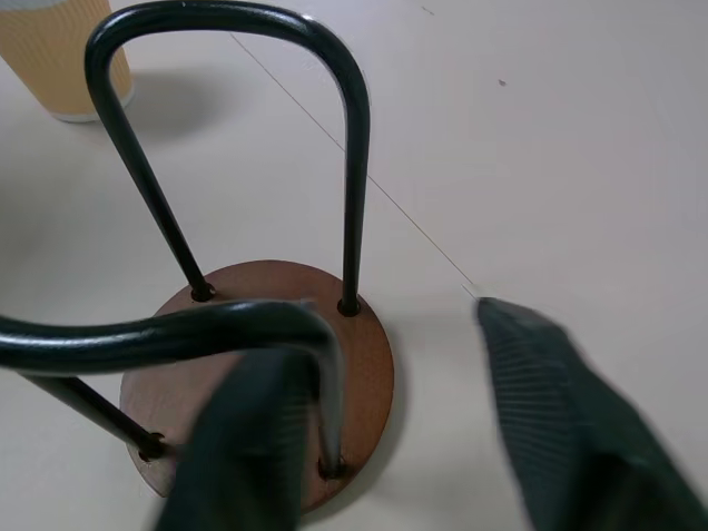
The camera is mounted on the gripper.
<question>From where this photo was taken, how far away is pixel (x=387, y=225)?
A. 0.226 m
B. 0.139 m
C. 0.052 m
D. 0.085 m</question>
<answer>A</answer>
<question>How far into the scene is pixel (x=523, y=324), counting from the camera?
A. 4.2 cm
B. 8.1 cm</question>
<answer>B</answer>
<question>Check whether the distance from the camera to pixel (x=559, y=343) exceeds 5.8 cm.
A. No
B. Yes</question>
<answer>B</answer>
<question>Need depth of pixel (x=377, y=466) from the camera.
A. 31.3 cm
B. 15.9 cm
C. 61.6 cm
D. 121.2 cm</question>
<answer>B</answer>
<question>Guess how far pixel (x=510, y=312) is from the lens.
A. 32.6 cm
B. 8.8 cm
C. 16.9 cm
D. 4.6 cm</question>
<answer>B</answer>
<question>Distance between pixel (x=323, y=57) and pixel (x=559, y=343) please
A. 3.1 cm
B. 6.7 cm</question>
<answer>B</answer>
